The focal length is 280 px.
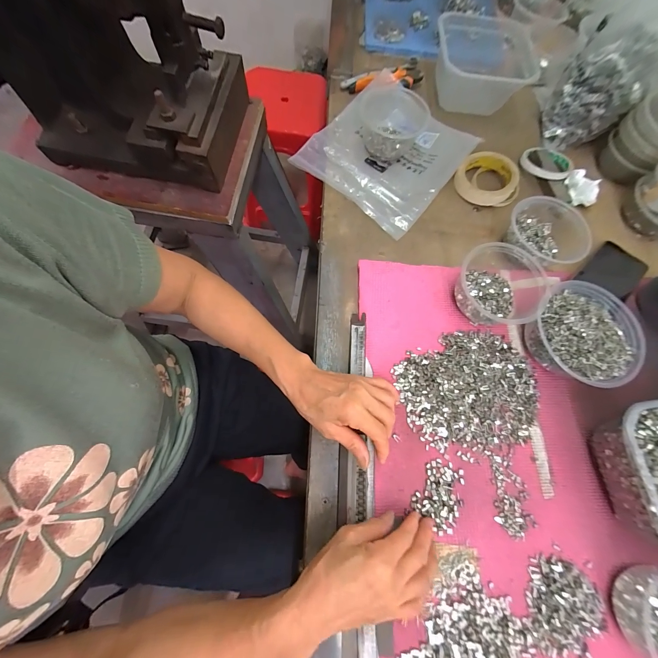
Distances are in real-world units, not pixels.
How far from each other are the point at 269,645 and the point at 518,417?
36.0cm

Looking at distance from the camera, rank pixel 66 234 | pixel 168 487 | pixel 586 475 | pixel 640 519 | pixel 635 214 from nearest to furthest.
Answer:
1. pixel 66 234
2. pixel 640 519
3. pixel 586 475
4. pixel 168 487
5. pixel 635 214

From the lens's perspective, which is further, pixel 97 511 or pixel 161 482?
pixel 161 482

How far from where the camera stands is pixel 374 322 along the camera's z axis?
402 millimetres

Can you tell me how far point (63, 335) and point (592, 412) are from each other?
0.579m

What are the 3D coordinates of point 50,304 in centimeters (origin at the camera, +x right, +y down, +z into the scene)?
(-19.1, -1.7, 19.3)

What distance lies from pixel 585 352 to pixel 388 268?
266mm

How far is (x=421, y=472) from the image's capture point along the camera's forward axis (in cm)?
34.4

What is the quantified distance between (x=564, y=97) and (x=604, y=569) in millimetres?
719

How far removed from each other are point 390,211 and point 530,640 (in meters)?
0.563

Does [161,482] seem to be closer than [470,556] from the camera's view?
No

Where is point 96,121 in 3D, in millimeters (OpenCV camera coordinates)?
(-374, -334, 454)

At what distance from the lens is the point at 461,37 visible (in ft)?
1.874

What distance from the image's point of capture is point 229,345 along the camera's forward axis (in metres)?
0.360

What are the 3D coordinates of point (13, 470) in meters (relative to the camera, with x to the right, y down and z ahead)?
(-0.214, 0.096, 0.191)

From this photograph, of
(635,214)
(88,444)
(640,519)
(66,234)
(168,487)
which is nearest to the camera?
(66,234)

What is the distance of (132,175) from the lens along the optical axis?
48.1 centimetres

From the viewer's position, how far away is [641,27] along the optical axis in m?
0.443

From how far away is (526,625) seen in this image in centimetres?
30.2

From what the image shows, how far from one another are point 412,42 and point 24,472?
884 mm

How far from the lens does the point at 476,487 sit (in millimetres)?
343

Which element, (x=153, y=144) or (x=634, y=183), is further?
(x=634, y=183)

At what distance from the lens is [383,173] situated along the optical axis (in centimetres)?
49.0
